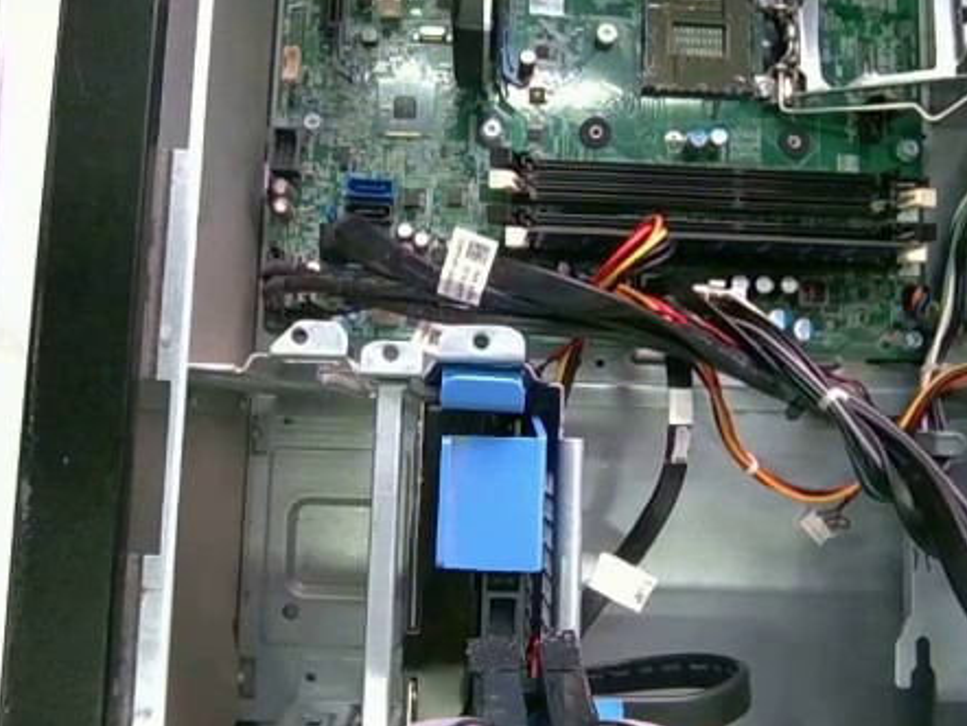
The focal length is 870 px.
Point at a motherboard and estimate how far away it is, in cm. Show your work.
Position in the image: (537, 38)
Edges: (279, 51), (853, 80)
Size in pixels = √((853 − 279)² + (80 − 51)²) = 575 px
Real size ≈ 21.3 cm
Depth = focal length × real size ÷ size in pixels = 870 × 21.3 ÷ 575 = 32.2 cm
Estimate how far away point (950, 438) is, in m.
0.283
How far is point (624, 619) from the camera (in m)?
0.319
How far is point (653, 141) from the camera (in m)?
0.322
